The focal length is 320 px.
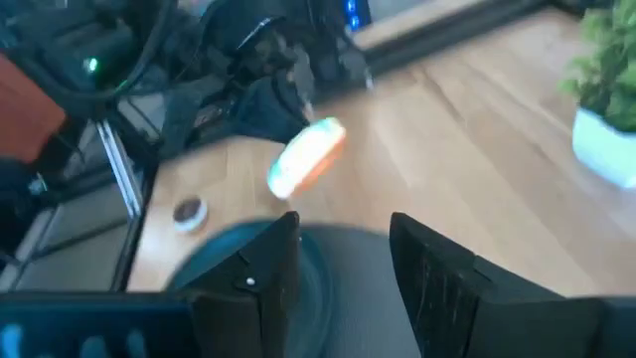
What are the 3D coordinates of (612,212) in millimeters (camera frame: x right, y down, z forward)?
(259, 29, 280)

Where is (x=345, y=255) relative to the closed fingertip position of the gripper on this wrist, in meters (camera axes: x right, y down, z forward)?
(0.019, 0.061, 0.230)

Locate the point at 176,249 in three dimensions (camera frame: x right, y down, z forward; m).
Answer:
(-0.190, 0.094, 0.432)

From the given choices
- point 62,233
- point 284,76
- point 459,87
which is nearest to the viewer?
point 284,76

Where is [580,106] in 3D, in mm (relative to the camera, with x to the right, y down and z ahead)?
(234, -64, 284)

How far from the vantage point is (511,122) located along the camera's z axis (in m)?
0.381

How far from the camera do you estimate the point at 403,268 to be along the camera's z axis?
9.3 cm

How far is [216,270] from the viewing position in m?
0.067

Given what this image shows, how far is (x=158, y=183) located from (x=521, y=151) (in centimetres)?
54.1

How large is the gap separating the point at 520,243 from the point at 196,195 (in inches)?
16.76

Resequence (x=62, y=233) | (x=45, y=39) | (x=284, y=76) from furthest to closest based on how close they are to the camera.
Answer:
(x=62, y=233)
(x=284, y=76)
(x=45, y=39)

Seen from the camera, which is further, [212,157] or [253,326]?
[212,157]

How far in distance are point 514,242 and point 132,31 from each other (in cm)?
37.3

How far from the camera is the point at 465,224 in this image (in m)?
0.318

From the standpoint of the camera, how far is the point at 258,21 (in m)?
0.260

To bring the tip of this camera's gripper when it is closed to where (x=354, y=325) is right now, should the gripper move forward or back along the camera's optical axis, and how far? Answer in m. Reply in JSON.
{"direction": "forward", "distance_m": 0.180}

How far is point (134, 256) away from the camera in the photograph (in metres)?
0.451

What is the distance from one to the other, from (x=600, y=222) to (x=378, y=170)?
217 millimetres

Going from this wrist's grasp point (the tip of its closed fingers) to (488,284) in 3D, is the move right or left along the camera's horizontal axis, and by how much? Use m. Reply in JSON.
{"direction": "right", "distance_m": 0.023}

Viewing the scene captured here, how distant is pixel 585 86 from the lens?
25.9 cm

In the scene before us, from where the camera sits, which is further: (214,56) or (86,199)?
(86,199)

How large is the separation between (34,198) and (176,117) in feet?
1.825

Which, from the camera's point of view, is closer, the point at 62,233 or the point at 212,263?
the point at 212,263

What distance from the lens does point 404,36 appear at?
558mm

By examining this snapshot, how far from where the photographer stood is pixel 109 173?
60.8cm

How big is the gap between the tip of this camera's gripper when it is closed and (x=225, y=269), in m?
0.052

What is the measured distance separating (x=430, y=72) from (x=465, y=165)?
203mm
